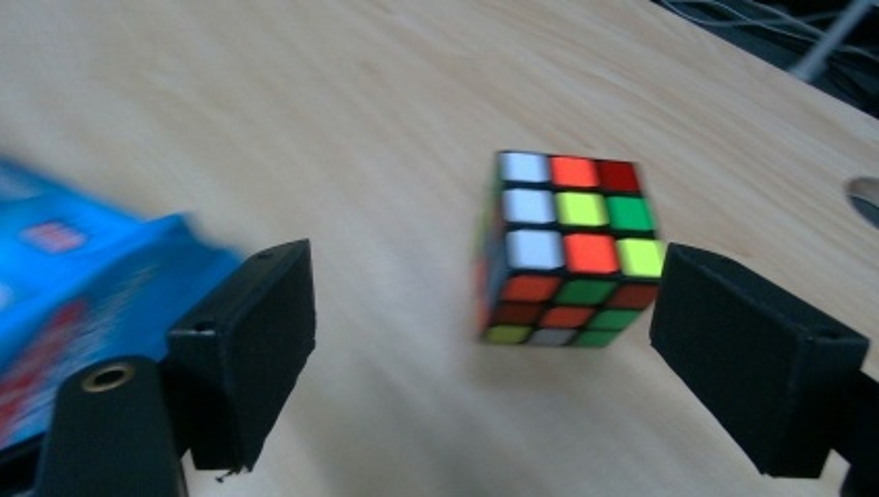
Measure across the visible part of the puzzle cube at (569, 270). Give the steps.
Real size ≈ 7.4 cm
Edge pixels: (566, 344), (575, 158)
Size in pixels = √((575 - 566)² + (344 - 158)²) = 186 px
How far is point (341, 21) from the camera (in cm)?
31.3
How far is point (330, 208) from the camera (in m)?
0.22
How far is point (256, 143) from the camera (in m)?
0.24
